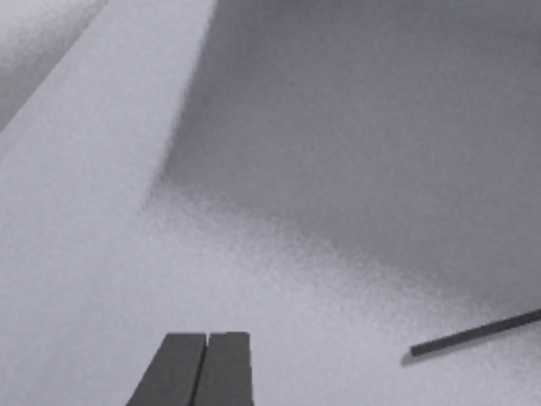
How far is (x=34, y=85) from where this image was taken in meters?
0.242

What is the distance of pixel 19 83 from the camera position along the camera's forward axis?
0.243 metres

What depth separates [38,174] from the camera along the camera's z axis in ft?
0.486

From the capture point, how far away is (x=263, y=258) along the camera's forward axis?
198 millimetres

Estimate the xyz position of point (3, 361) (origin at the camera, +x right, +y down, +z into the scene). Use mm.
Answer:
(-72, 42, 167)

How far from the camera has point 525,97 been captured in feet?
0.710

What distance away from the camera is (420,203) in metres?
0.202

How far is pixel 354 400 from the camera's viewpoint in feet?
0.580

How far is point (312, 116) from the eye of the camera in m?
0.220

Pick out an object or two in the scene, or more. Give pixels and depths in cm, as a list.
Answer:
- bin [401, 190]: 20.4 cm
